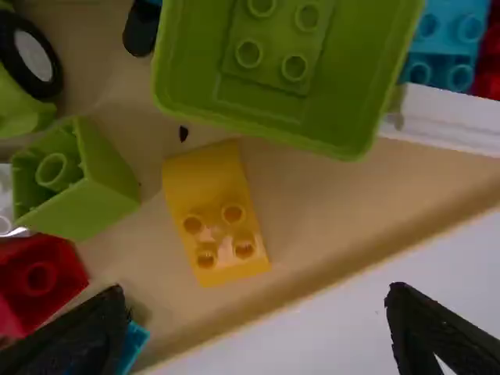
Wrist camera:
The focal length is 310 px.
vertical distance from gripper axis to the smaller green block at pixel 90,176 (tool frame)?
0.032 meters up
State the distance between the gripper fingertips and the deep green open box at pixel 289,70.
0.077 meters
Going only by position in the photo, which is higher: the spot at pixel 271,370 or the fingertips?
the fingertips
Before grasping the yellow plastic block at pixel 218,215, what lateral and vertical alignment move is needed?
0.016 meters to the left, 0.010 meters up
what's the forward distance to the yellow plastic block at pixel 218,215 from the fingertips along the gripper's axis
0.035 meters
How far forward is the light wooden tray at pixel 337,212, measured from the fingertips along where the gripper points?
0.058 meters
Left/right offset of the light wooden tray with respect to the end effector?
0.038 meters to the right
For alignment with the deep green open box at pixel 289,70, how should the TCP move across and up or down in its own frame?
0.011 meters to the right, 0.064 meters up
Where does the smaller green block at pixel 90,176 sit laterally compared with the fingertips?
0.056 meters to the left
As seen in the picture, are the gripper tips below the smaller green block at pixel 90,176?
yes
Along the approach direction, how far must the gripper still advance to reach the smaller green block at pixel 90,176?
0.023 meters
